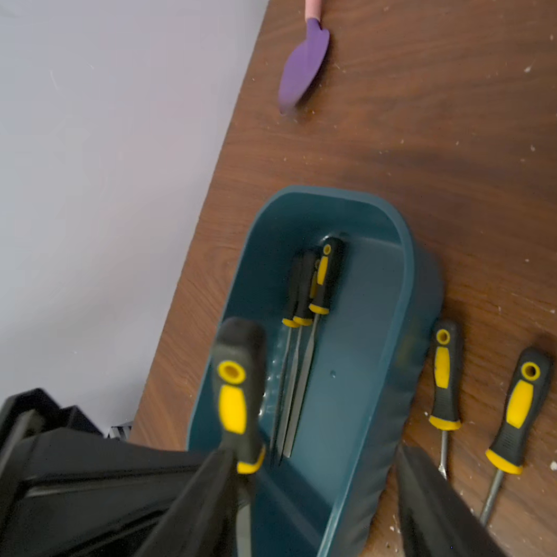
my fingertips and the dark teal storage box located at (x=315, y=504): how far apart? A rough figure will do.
21 cm
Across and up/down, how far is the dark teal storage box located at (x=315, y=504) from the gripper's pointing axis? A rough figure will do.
Right 1 cm / down 18 cm
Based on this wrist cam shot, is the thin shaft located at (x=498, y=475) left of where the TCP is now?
No
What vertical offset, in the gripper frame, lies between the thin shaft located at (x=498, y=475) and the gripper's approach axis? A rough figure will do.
Down 9 cm
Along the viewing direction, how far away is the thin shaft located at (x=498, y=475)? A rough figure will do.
19 cm
